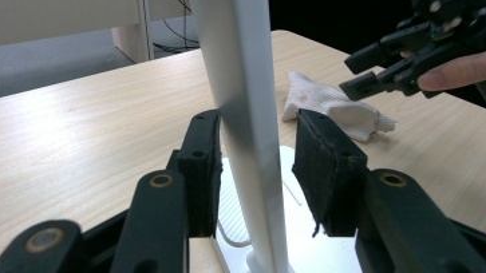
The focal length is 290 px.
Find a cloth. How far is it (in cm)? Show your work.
Location: (321, 98)
Edges: (287, 96), (393, 124)
Size in pixels = sqrt((393 - 287)**2 + (124 - 96)**2) = 110 px
Real size ~ 13.2 cm
Distance = focal length * real size / size in pixels = 290 * 13.2 / 110 = 34.8 cm
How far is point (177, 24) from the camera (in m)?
2.256
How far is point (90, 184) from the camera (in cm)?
28.5
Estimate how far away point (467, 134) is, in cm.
38.9
